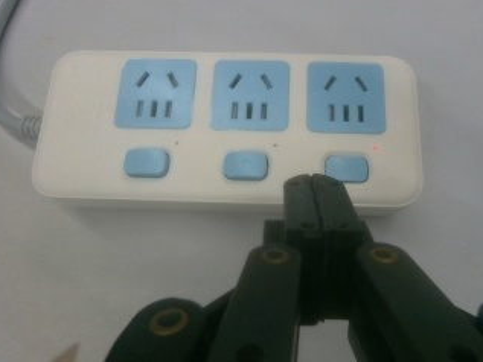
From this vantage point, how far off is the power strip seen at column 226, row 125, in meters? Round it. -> Maybe 0.14 meters.
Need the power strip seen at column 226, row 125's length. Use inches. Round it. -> 6 inches end to end.
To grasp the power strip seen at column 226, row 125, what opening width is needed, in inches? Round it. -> Looks like 3 inches.
